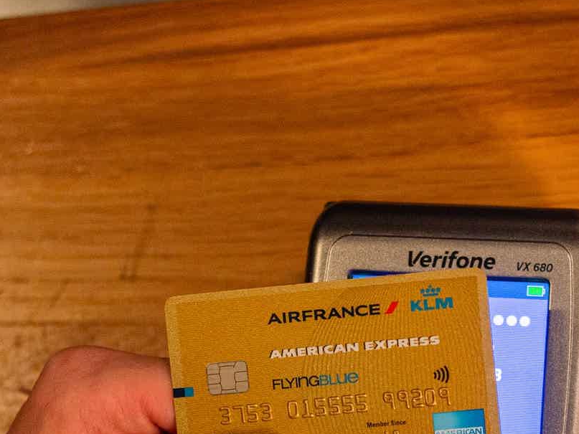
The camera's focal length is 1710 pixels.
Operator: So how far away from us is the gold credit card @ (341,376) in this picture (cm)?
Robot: 44.3cm
